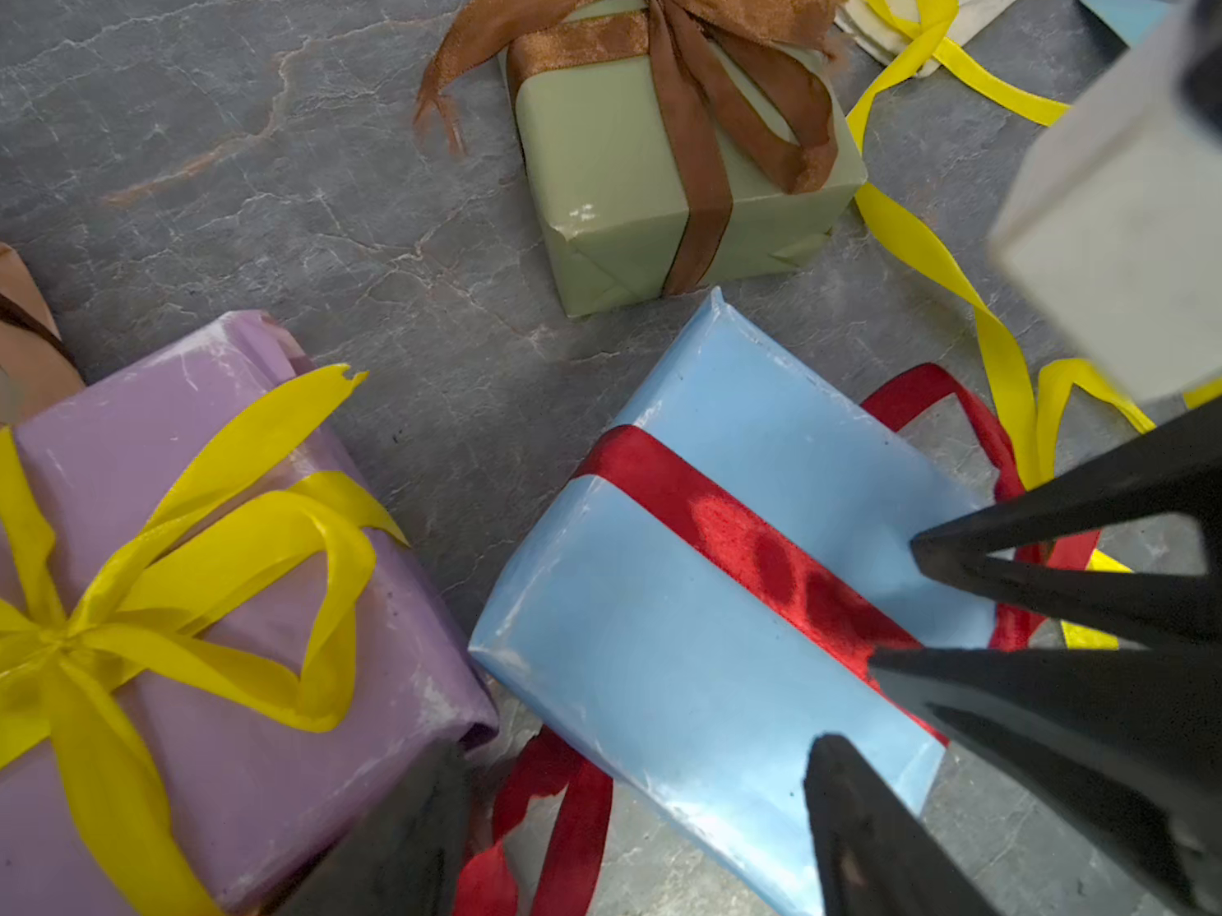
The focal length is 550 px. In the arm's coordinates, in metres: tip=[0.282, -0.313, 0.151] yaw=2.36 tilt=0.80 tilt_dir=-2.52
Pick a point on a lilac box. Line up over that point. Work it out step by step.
Lilac box: at (236, 783)
Where the gripper would land: (590, 729)
Offset right in the picture ~ -0.085 m
Offset up in the picture ~ -0.010 m
Picture right, in the arm's axes = (cos(yaw), sin(yaw)) = (cos(2.36), sin(2.36)) = (-0.710, 0.704)
Picture up, in the arm's axes = (-sin(yaw), cos(yaw)) = (-0.704, -0.710)
Move = offset right * picture right + offset up * picture up = -0.085 * (-0.710, 0.704) + (-0.010) * (-0.704, -0.710) = (0.067, -0.053) m
Goal = tip + move = (0.282, -0.313) + (0.067, -0.053) = (0.349, -0.366) m
Length of the move = sqrt(0.067**2 + (-0.053)**2) = 0.085 m
Already lined up (within 0.02 m)? 0.085 >= 0.02, so no
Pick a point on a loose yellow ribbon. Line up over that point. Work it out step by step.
Loose yellow ribbon: at (1009, 380)
Where the gripper would land: (590, 729)
Offset right in the picture ~ 0.220 m
Offset up in the picture ~ 0.141 m
Picture right, in the arm's axes = (cos(yaw), sin(yaw)) = (cos(2.36), sin(2.36)) = (-0.710, 0.704)
Picture up, in the arm's axes = (-sin(yaw), cos(yaw)) = (-0.704, -0.710)
Move = offset right * picture right + offset up * picture up = 0.220 * (-0.710, 0.704) + 0.141 * (-0.704, -0.710) = (-0.255, 0.055) m
Goal = tip + move = (0.282, -0.313) + (-0.255, 0.055) = (0.027, -0.258) m
Length of the move = sqrt((-0.255)**2 + 0.055**2) = 0.261 m
Already lined up (within 0.02 m)? 0.261 >= 0.02, so no
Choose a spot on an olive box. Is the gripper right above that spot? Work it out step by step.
Olive box: at (614, 158)
Where the gripper would land: (590, 729)
Offset right in the picture ~ 0.008 m
Offset up in the picture ~ 0.187 m
Picture right, in the arm's axes = (cos(yaw), sin(yaw)) = (cos(2.36), sin(2.36)) = (-0.710, 0.704)
Picture up, in the arm's axes = (-sin(yaw), cos(yaw)) = (-0.704, -0.710)
Move = offset right * picture right + offset up * picture up = 0.008 * (-0.710, 0.704) + 0.187 * (-0.704, -0.710) = (-0.137, -0.127) m
Goal = tip + move = (0.282, -0.313) + (-0.137, -0.127) = (0.145, -0.440) m
Length of the move = sqrt((-0.137)**2 + (-0.127)**2) = 0.187 m
Lined up (within 0.02 m)? 0.187 >= 0.02, so no
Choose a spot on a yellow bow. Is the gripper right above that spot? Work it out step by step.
Yellow bow: at (59, 647)
Where the gripper would land: (590, 729)
Offset right in the picture ~ -0.125 m
Offset up in the picture ~ 0.020 m
Picture right, in the arm's axes = (cos(yaw), sin(yaw)) = (cos(2.36), sin(2.36)) = (-0.710, 0.704)
Picture up, in the arm's axes = (-sin(yaw), cos(yaw)) = (-0.704, -0.710)
Move = offset right * picture right + offset up * picture up = -0.125 * (-0.710, 0.704) + 0.020 * (-0.704, -0.710) = (0.075, -0.102) m
Goal = tip + move = (0.282, -0.313) + (0.075, -0.102) = (0.357, -0.415) m
Length of the move = sqrt(0.075**2 + (-0.102)**2) = 0.127 m
Lined up (within 0.02 m)? 0.127 >= 0.02, so no
